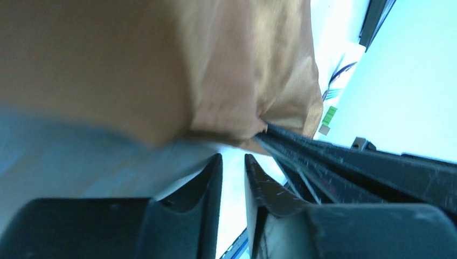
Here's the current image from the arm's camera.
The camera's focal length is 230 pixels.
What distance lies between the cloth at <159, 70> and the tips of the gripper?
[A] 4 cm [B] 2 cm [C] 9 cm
C

